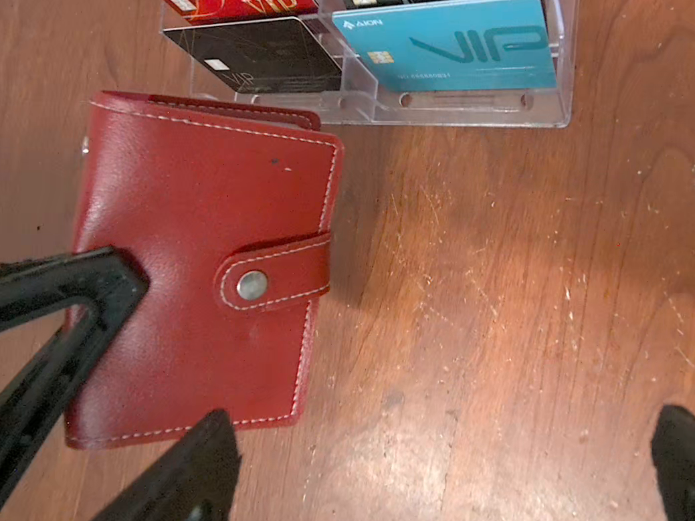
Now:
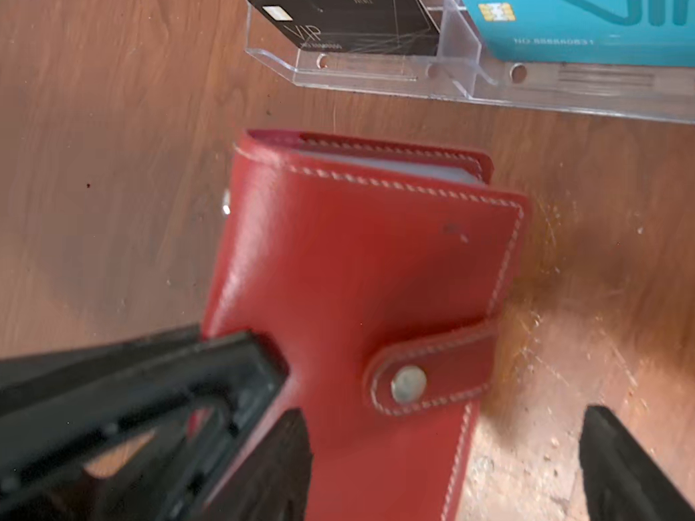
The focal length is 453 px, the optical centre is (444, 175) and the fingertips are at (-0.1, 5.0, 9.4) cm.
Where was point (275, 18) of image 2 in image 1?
[215, 68]
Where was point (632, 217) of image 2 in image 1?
[487, 196]
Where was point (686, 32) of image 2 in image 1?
[504, 65]
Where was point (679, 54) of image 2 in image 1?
[507, 80]
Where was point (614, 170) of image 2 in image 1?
[474, 164]
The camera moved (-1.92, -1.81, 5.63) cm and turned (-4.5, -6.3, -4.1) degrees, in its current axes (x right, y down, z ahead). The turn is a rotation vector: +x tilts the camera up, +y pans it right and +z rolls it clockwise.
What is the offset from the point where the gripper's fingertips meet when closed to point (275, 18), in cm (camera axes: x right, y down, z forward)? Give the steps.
Same point in image 1: (215, 68)
Lens distortion: small
With the camera's turn undone = (215, 68) rotated by (4.5, 6.3, 4.1) degrees = (279, 22)
Disparity in x = 279 - 275 = 4 px, too small to triangulate
Depth ≈ 19.9 cm
Right of the camera ≈ -7.4 cm
Down from the camera ≈ -6.5 cm
From the fingertips = (right, down, depth) - fingertips = (-7.4, -6.5, 19.9) - (-0.1, 5.0, 9.4) = (-7.3, -11.5, 10.5) cm
Between the fingers? no
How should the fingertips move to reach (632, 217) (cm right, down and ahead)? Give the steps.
Same point in image 1: (487, 196)
Lens distortion: small
With the camera's turn undone = (487, 196) rotated by (4.5, 6.3, 4.1) degrees = (538, 165)
Disparity in x = 538 - 632 = -94 px
Pixels from centre = 538 - 444 = 94 px
Depth = (focal length * move right - pixels from centre * move ahead) / disparity = (453 * (-1.92) - 94 * 5.63) / (-94) = (-869.76 - 529.22) / (-94) = -1398.98 / (-94) = 14.9 cm
Right of the camera = (x - centre x) * depth / focal length = (632 - 444) * 14.9 / 453 = 6.2 cm
Down from the camera = (y - centre y) * depth / focal length = (217 - 175) * 14.9 / 453 = 1.4 cm
From the fingertips = (right, down, depth) - fingertips = (6.2, 1.4, 14.9) - (-0.1, 5.0, 9.4) = (6.3, -3.6, 5.5) cm
Between the fingers? no
